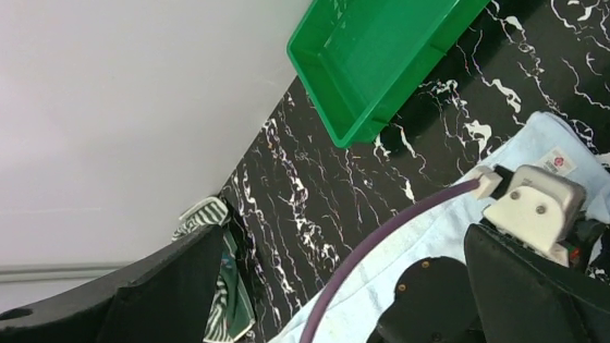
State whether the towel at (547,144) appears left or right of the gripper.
My answer: right.

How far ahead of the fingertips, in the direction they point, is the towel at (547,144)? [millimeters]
227 mm along the approach axis.

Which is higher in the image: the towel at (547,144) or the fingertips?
The towel at (547,144) is higher in the image.

